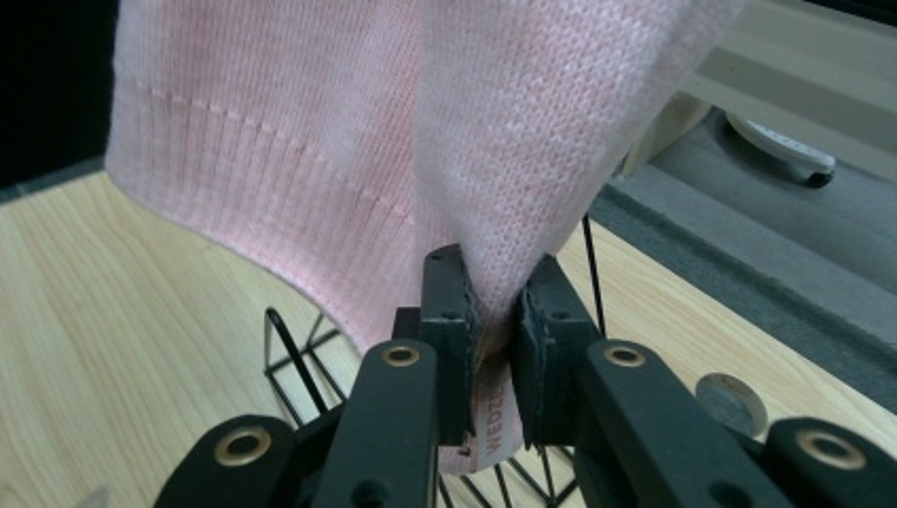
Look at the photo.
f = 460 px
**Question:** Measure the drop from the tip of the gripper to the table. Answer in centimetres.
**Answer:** The drop is 21.5 centimeters.

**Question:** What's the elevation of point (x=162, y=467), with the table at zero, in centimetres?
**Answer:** It's 0.0 centimeters up.

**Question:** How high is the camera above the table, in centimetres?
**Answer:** It's 30.3 centimeters up.

